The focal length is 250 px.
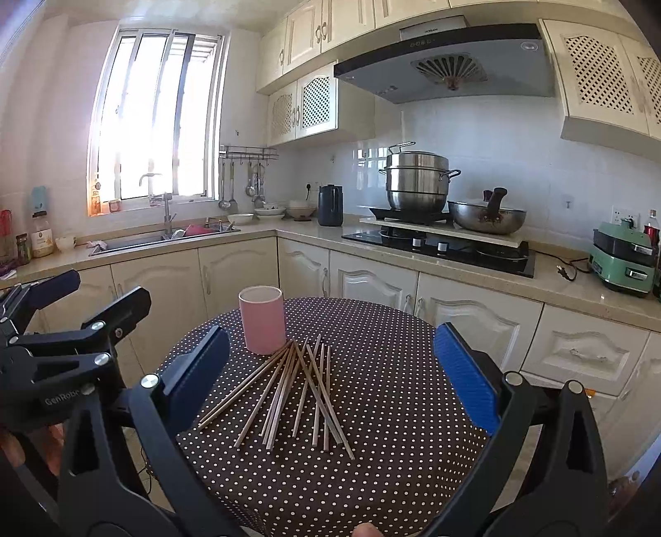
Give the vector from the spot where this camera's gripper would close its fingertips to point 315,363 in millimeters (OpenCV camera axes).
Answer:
(-32, 166, 315)

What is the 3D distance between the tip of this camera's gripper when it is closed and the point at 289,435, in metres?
0.271

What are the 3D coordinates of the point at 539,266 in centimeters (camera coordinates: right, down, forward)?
(75.6, 4.2, 69.9)

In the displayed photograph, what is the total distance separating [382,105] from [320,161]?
0.670 metres

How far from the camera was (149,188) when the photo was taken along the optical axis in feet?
4.353

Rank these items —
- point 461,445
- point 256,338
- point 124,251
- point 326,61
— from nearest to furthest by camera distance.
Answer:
point 461,445 < point 256,338 < point 124,251 < point 326,61

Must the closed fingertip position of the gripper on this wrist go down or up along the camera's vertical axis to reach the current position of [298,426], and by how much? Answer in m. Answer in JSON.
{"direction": "down", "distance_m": 0.211}

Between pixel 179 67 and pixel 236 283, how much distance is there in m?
1.645

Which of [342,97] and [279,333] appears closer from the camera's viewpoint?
[279,333]

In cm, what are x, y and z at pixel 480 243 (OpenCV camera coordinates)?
(56.9, -4.5, 85.6)

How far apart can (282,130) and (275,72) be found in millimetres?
444

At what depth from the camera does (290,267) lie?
1.337m

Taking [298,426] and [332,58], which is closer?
[298,426]

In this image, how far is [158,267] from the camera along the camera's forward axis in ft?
3.129

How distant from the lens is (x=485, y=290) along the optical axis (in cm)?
63.7

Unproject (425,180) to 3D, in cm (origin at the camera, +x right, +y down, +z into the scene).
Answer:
(38.5, -30.4, 96.5)

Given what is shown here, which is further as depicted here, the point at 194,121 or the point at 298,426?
the point at 194,121

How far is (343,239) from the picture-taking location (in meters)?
1.102

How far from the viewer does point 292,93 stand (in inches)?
58.75

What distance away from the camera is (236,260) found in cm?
123.7

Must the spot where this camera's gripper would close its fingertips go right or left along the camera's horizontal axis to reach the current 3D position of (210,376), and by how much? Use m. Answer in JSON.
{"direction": "left", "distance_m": 0.050}

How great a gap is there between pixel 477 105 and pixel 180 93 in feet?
6.200

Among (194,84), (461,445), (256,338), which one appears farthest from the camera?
(194,84)

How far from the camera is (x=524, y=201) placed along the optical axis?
3.034 ft

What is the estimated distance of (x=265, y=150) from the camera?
179.5 cm

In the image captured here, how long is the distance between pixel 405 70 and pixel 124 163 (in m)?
1.718

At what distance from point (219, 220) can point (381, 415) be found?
156.9 cm
